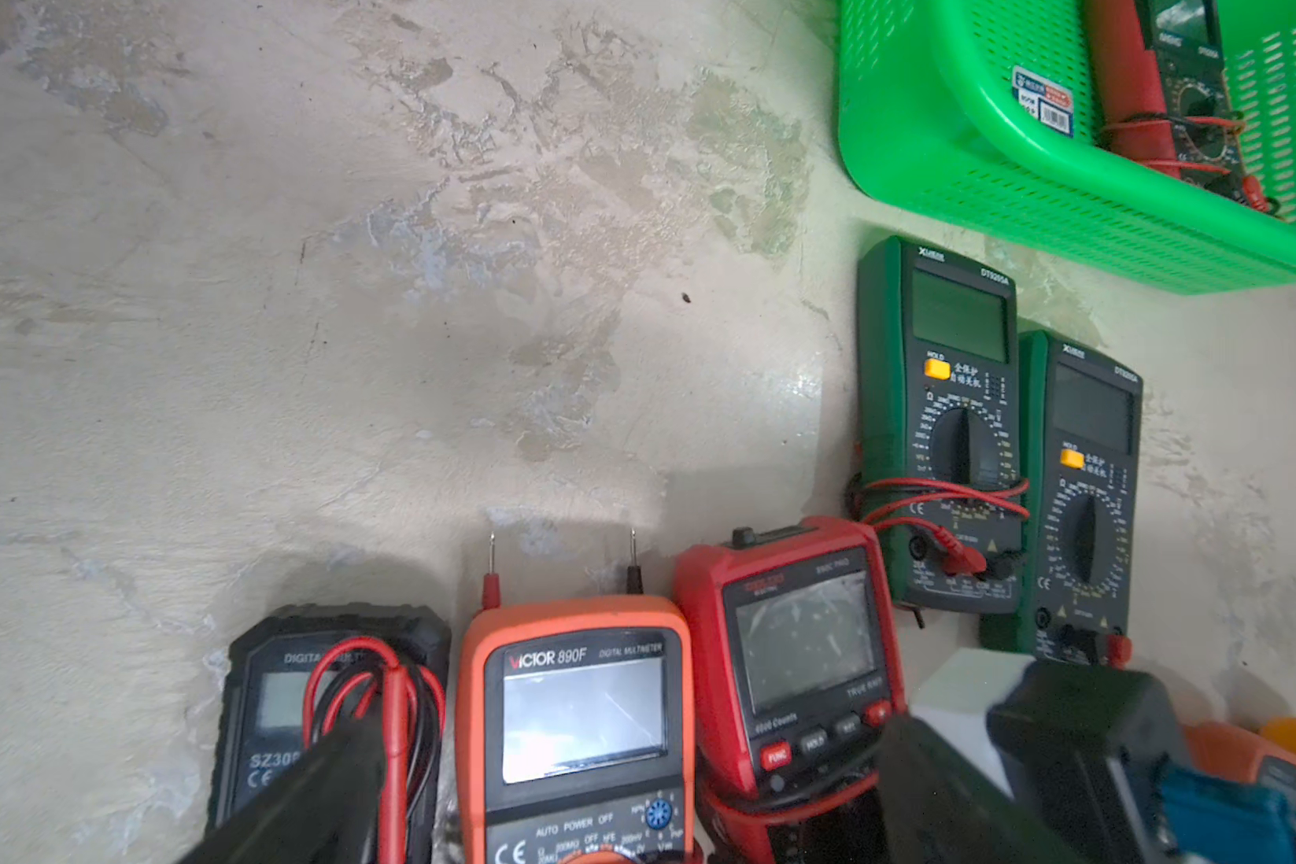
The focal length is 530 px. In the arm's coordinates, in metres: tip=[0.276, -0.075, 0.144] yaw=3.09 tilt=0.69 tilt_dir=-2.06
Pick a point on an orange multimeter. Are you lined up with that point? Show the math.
Orange multimeter: at (577, 689)
Where the gripper would land if it went straight down: (554, 648)
Error right in the image ~ 0.009 m
Error up in the image ~ -0.013 m
Image right, in the arm's axes = (cos(yaw), sin(yaw)) = (cos(3.09), sin(3.09)) = (-0.999, 0.052)
Image up, in the arm's axes = (-sin(yaw), cos(yaw)) = (-0.052, -0.999)
Move = error right * image right + error up * image up = 0.009 * (-0.999, 0.052) + (-0.013) * (-0.052, -0.999) = (-0.008, 0.013) m
New position = tip + move = (0.276, -0.075) + (-0.008, 0.013) = (0.268, -0.062) m
Distance to move = sqrt((-0.008)**2 + 0.013**2) = 0.015 m
Lined up (within 0.02 m)? 0.015 < 0.02, so yes
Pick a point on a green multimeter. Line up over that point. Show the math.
Green multimeter: at (939, 385)
Where the gripper would land if it went straight down: (554, 648)
Error right in the image ~ 0.183 m
Error up in the image ~ 0.100 m
Image right, in the arm's axes = (cos(yaw), sin(yaw)) = (cos(3.09), sin(3.09)) = (-0.999, 0.052)
Image up, in the arm's axes = (-sin(yaw), cos(yaw)) = (-0.052, -0.999)
Move = error right * image right + error up * image up = 0.183 * (-0.999, 0.052) + 0.100 * (-0.052, -0.999) = (-0.188, -0.090) m
New position = tip + move = (0.276, -0.075) + (-0.188, -0.090) = (0.088, -0.165) m
Distance to move = sqrt((-0.188)**2 + (-0.090)**2) = 0.208 m
Lined up already (within 0.02 m)? 0.208 >= 0.02, so no
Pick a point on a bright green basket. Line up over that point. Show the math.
Bright green basket: at (950, 152)
Where the gripper would land if it went straight down: (554, 648)
Error right in the image ~ 0.163 m
Error up in the image ~ 0.187 m
Image right, in the arm's axes = (cos(yaw), sin(yaw)) = (cos(3.09), sin(3.09)) = (-0.999, 0.052)
Image up, in the arm's axes = (-sin(yaw), cos(yaw)) = (-0.052, -0.999)
Move = error right * image right + error up * image up = 0.163 * (-0.999, 0.052) + 0.187 * (-0.052, -0.999) = (-0.173, -0.178) m
New position = tip + move = (0.276, -0.075) + (-0.173, -0.178) = (0.103, -0.253) m
Distance to move = sqrt((-0.173)**2 + (-0.178)**2) = 0.248 m
Lined up already (within 0.02 m)? 0.248 >= 0.02, so no
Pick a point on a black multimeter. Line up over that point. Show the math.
Black multimeter: at (273, 657)
Where the gripper would land if it went straight down: (554, 648)
Error right in the image ~ -0.083 m
Error up in the image ~ 0.000 m
Image right, in the arm's axes = (cos(yaw), sin(yaw)) = (cos(3.09), sin(3.09)) = (-0.999, 0.052)
Image up, in the arm's axes = (-sin(yaw), cos(yaw)) = (-0.052, -0.999)
Move = error right * image right + error up * image up = -0.083 * (-0.999, 0.052) + 0.000 * (-0.052, -0.999) = (0.083, -0.004) m
New position = tip + move = (0.276, -0.075) + (0.083, -0.004) = (0.359, -0.079) m
Distance to move = sqrt(0.083**2 + (-0.004)**2) = 0.083 m
Lined up already (within 0.02 m)? 0.083 >= 0.02, so no
